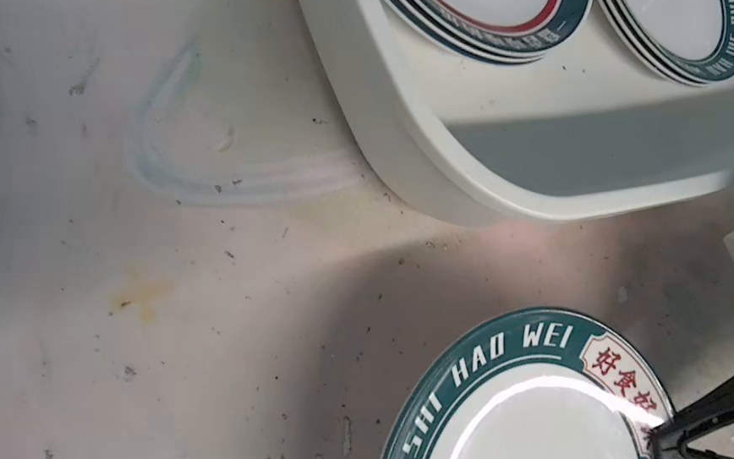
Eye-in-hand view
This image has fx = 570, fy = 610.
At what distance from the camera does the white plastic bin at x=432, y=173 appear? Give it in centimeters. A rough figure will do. 24
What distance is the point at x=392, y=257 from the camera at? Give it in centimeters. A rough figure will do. 30
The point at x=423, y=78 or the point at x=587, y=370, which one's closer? point at x=587, y=370
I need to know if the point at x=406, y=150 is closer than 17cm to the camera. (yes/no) no
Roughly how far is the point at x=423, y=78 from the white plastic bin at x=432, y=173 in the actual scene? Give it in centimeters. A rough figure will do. 12
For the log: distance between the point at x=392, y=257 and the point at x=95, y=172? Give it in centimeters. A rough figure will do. 14
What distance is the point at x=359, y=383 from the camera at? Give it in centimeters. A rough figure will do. 28
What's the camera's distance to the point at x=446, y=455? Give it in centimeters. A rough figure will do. 23
